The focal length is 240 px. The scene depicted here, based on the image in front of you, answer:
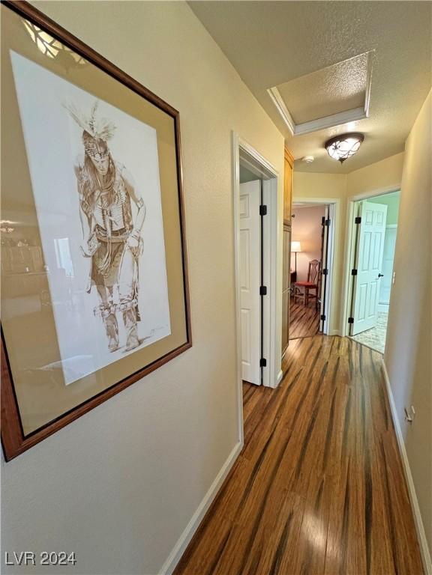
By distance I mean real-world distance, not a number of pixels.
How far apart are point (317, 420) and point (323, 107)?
265cm

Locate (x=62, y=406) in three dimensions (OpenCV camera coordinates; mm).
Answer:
(-407, 315, 623)

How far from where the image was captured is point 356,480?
1.52 metres

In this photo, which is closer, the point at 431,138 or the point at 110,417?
the point at 110,417

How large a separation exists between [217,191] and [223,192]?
0.24 ft

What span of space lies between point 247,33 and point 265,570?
2.58 metres

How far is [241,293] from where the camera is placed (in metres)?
2.54

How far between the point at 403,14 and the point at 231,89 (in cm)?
83

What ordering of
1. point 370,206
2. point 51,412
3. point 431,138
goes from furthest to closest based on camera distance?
point 370,206 → point 431,138 → point 51,412

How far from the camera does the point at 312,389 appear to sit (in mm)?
2498

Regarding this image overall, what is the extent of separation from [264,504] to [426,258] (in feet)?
6.07

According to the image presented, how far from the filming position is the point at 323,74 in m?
1.54

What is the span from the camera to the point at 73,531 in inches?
26.6

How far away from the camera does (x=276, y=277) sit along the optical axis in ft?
7.70

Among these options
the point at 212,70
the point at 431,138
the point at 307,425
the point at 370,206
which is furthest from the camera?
the point at 370,206

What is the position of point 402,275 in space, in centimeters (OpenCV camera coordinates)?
(176, -12, 222)

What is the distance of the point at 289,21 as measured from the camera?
1088 millimetres

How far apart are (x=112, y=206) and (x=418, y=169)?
2.37 m

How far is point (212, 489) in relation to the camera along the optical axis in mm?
1394

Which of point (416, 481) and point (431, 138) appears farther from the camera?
point (431, 138)

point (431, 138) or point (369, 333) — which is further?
point (369, 333)

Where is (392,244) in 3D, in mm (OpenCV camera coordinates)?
(3974, -970, 5289)

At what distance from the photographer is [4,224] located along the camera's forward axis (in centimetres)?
50
